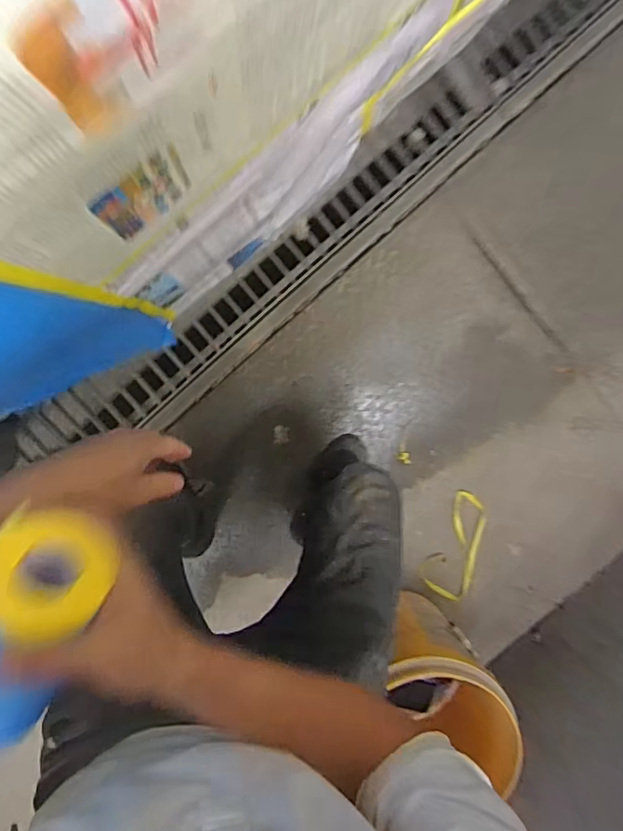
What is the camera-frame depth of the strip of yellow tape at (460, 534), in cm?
118.8
